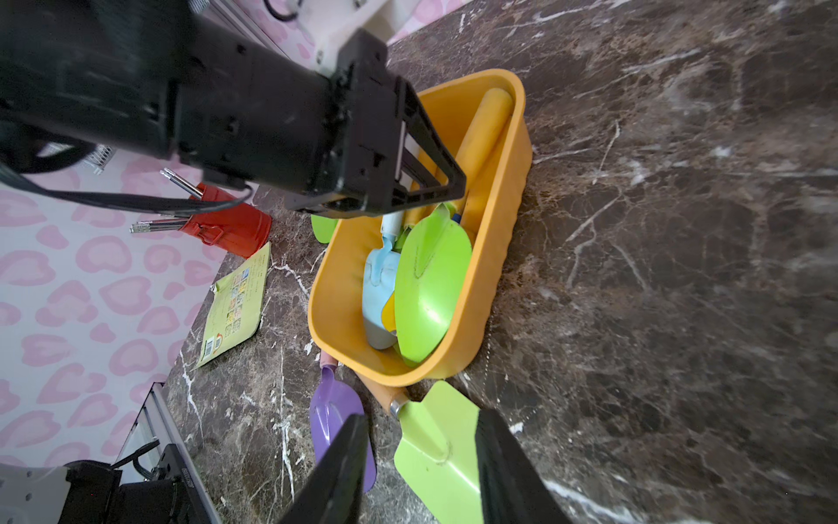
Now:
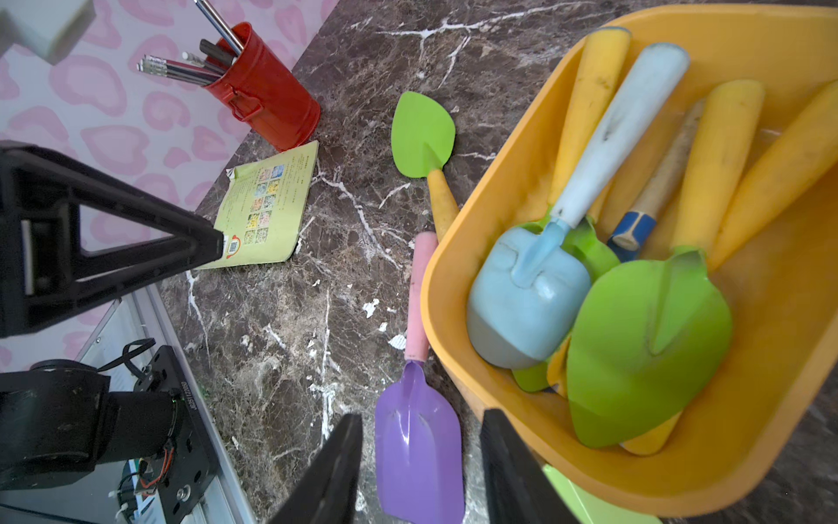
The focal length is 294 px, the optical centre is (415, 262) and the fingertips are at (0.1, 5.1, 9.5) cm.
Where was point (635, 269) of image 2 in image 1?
[411, 236]
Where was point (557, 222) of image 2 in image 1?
[384, 234]
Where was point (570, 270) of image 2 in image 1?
[394, 260]
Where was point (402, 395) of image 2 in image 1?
[321, 395]
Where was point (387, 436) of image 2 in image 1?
[313, 430]
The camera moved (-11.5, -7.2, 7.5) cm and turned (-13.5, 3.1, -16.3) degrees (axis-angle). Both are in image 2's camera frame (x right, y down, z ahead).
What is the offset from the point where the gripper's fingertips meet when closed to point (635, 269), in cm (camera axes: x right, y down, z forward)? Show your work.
Match in image 1: (411, 236)
Lens distortion: small
Corrected for the turn = (411, 236) rotated by (13.5, -3.1, 16.3) degrees = (413, 162)
Disparity in x = 413 − 635 = -222 px
Pixels from centre = 413 − 415 = -2 px
Depth = (focal length × move right − pixels from centre × move ahead) / disparity = (294 × (-11.5) − (-2) × 7.5) / (-222) = (-3381 − (-15)) / (-222) = -3366 / (-222) = 15.2 cm
Right of the camera = (x − centre x) × depth / focal length = (635 − 415) × 15.2 / 294 = 11.4 cm
Down from the camera = (y − centre y) × depth / focal length = (269 − 262) × 15.2 / 294 = 0.4 cm
Offset = (right, down, depth) − fingertips = (11.4, 0.4, 15.2) − (0.1, 5.1, 9.5) = (11.3, -4.7, 5.7) cm
Would the fingertips close on that exact spot? no
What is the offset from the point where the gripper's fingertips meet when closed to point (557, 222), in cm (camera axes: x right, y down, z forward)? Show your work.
Match in image 1: (384, 234)
Lens distortion: small
Corrected for the turn = (384, 234) rotated by (13.5, -3.1, 16.3) degrees = (386, 151)
Disparity in x = 386 − 557 = -171 px
Pixels from centre = 386 − 415 = -29 px
Depth = (focal length × move right − pixels from centre × move ahead) / disparity = (294 × (-11.5) − (-29) × 7.5) / (-171) = (-3381 − (-217.5)) / (-171) = -3163.5 / (-171) = 18.5 cm
Right of the camera = (x − centre x) × depth / focal length = (557 − 415) × 18.5 / 294 = 8.9 cm
Down from the camera = (y − centre y) × depth / focal length = (222 − 262) × 18.5 / 294 = -2.5 cm
Offset = (right, down, depth) − fingertips = (8.9, -2.5, 18.5) − (0.1, 5.1, 9.5) = (8.8, -7.6, 9.0) cm
Would the fingertips close on that exact spot? no
